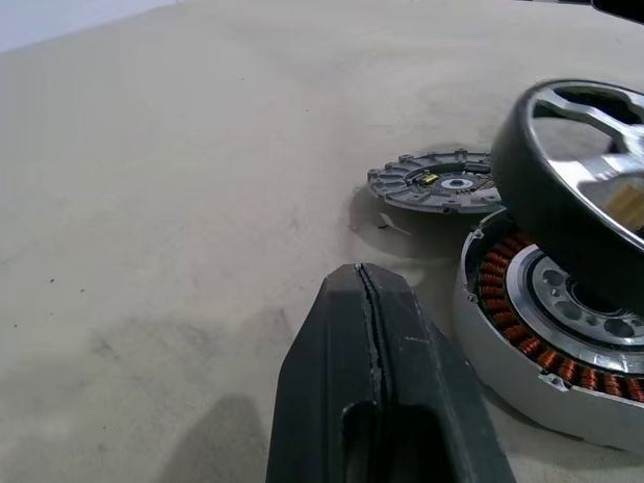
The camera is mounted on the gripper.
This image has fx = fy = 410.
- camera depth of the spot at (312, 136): 25.0 centimeters
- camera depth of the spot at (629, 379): 10.4 centimeters
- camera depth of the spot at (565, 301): 12.3 centimeters
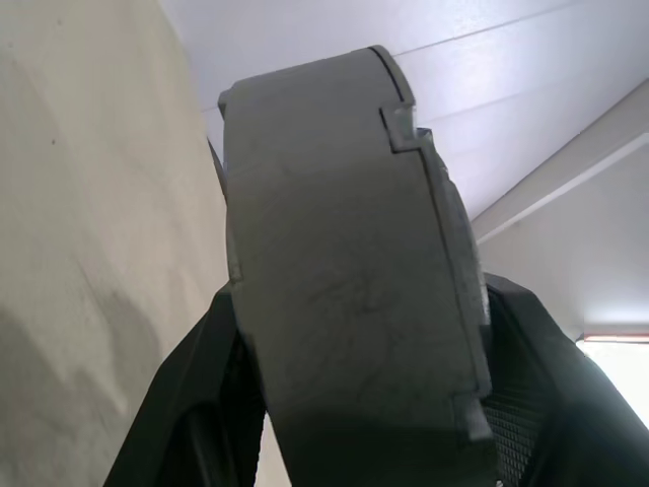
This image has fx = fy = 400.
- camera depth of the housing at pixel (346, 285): 6.2 centimeters
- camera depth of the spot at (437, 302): 6.1 centimeters
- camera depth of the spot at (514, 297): 7.4 centimeters
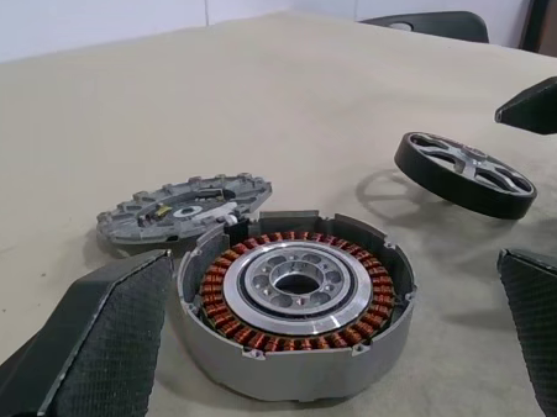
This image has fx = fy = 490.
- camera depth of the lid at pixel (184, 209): 25.6 centimeters
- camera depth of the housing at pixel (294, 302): 18.4 centimeters
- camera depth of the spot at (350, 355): 16.2 centimeters
